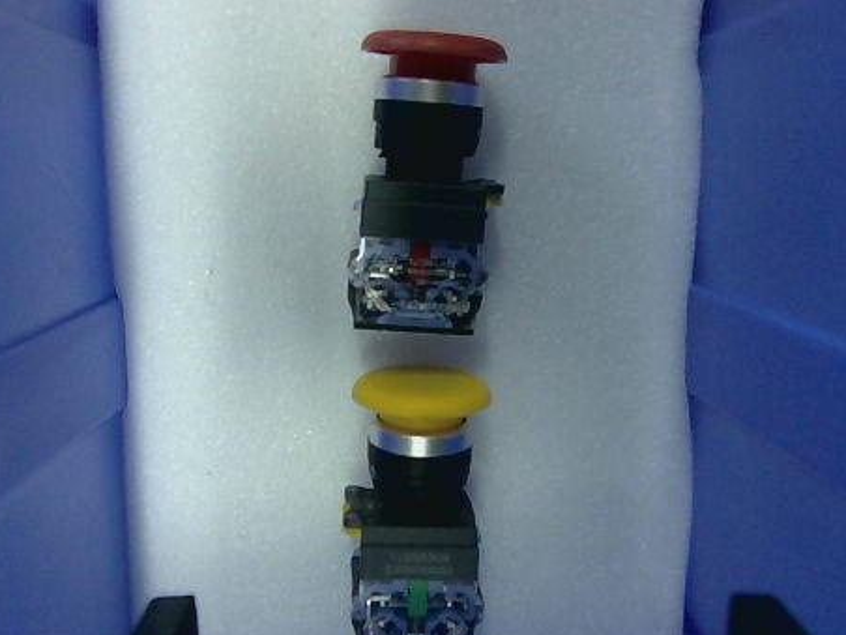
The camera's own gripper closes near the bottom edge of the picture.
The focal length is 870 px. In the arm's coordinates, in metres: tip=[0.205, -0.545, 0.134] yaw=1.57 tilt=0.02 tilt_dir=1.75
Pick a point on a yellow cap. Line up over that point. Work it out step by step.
Yellow cap: at (412, 399)
Going straight down, the gripper lands at: (444, 480)
Error right in the image: about -0.009 m
Error up in the image: about 0.023 m
Image right, in the arm's axes = (cos(yaw), sin(yaw)) = (cos(1.57), sin(1.57)) = (0.001, 1.000)
Image up, in the arm's axes = (-sin(yaw), cos(yaw)) = (-1.000, 0.001)
Move = error right * image right + error up * image up = -0.009 * (0.001, 1.000) + 0.023 * (-1.000, 0.001) = (-0.023, -0.009) m
Target = tip + move = (0.205, -0.545) + (-0.023, -0.009) = (0.182, -0.554) m
Length of the move = sqrt((-0.023)^2 + (-0.009)^2) = 0.025 m
Lined up to begin with (within 0.02 m)? 0.025 >= 0.02, so no
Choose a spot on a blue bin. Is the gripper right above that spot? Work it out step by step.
Blue bin: at (845, 268)
Going straight down, the gripper lands at: (444, 480)
Error right in the image: about 0.079 m
Error up in the image: about 0.060 m
Image right, in the arm's axes = (cos(yaw), sin(yaw)) = (cos(1.57), sin(1.57)) = (0.001, 1.000)
Image up, in the arm's axes = (-sin(yaw), cos(yaw)) = (-1.000, 0.001)
Move = error right * image right + error up * image up = 0.079 * (0.001, 1.000) + 0.060 * (-1.000, 0.001) = (-0.060, 0.079) m
Target = tip + move = (0.205, -0.545) + (-0.060, 0.079) = (0.145, -0.466) m
Length of the move = sqrt((-0.060)^2 + 0.079^2) = 0.099 m
Lined up (within 0.02 m)? 0.099 >= 0.02, so no
